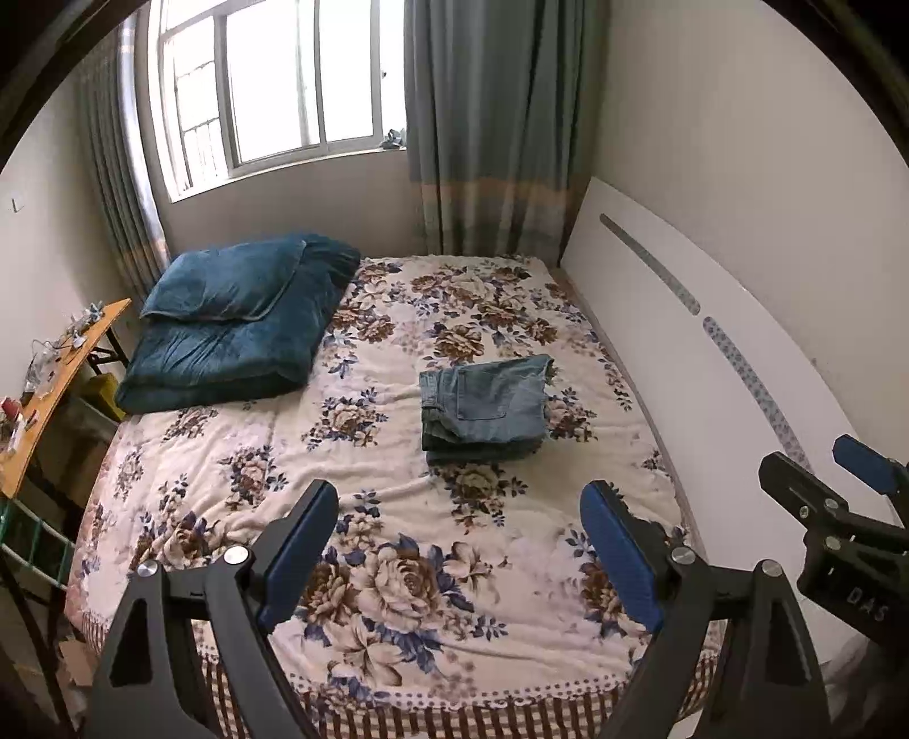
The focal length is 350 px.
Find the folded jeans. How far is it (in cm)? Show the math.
Pixel: (484, 407)
Opposite edges: (421, 419), (546, 404)
Size in pixels = √((546 - 421)² + (419 - 404)²) = 126 px
Real size ≈ 27.4 cm
Depth = focal length × real size / size in pixels = 350 × 27.4 / 126 = 76.1 cm
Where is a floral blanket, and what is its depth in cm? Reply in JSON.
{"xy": [398, 569], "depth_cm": 64.7}
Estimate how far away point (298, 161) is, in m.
1.410
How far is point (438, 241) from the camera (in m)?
1.651
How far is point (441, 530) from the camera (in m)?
0.715
